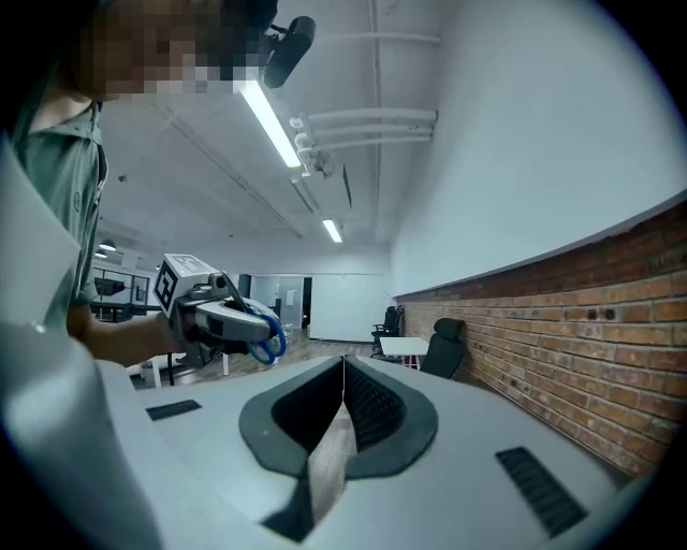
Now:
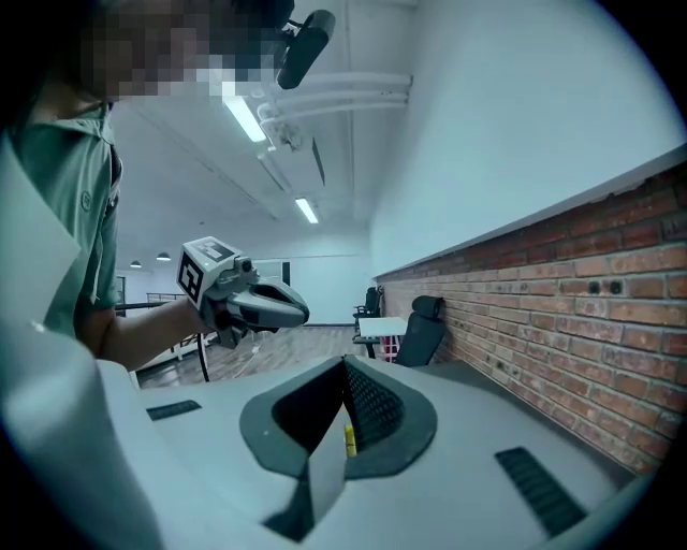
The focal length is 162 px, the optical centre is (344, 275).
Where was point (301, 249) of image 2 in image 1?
[323, 266]
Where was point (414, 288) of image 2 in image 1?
[436, 310]
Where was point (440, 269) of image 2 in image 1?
[461, 294]
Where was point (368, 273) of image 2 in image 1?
[389, 292]
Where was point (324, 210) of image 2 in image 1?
[349, 230]
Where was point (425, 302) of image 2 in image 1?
[447, 324]
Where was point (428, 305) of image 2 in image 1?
[450, 327]
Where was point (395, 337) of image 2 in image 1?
[416, 357]
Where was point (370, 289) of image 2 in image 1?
[390, 308]
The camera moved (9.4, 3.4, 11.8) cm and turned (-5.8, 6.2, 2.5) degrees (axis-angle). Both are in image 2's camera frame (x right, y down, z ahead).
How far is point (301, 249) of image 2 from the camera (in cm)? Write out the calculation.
Same point in image 1: (323, 266)
Lens distortion: small
Corrected for the turn = (323, 266) rotated by (5.8, -6.2, -2.5) degrees = (304, 250)
Shift in x = 304 − 301 = 3 px, too small to triangulate
Estimated depth ≈ 459.3 cm
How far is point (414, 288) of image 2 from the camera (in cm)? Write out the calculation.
Same point in image 1: (436, 310)
Lens distortion: too large to triangulate
Estimated depth ≈ 167.1 cm
